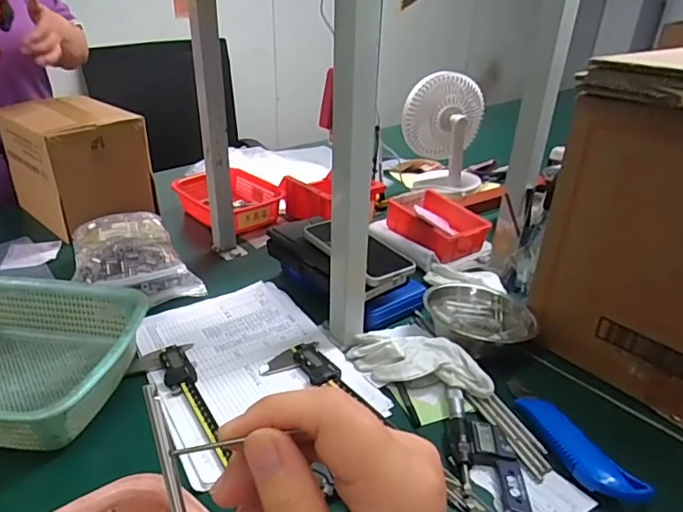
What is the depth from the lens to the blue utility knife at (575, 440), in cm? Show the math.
Edges: (508, 383), (650, 501)
Real span parallel to the image plane ≈ 17.3 cm
Apparent span = √((650 − 508)² + (501 − 383)²) = 185 px
Focal length ≈ 520 px
Distance from the camera = focal length × real span ÷ apparent span = 520 × 17.3 ÷ 185 = 48.6 cm
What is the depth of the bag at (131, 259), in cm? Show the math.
Edges: (73, 279), (201, 280)
Real span parallel to the image plane ≈ 18.9 cm
Apparent span = √((201 − 73)² + (280 − 279)²) = 128 px
Distance from the camera = focal length × real span ÷ apparent span = 520 × 18.9 ÷ 128 = 76.8 cm
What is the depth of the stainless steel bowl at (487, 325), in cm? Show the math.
Edges: (423, 299), (537, 334)
Real span parallel to the image plane ≈ 13.9 cm
Apparent span = √((537 − 423)² + (334 − 299)²) = 119 px
Distance from the camera = focal length × real span ÷ apparent span = 520 × 13.9 ÷ 119 = 60.7 cm
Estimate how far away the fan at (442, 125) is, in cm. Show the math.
Edges: (444, 71), (444, 193)
Real span parallel to the image plane ≈ 24.0 cm
Apparent span = 193 − 71 = 122 px
Distance from the camera = focal length × real span ÷ apparent span = 520 × 24.0 ÷ 122 = 102.3 cm
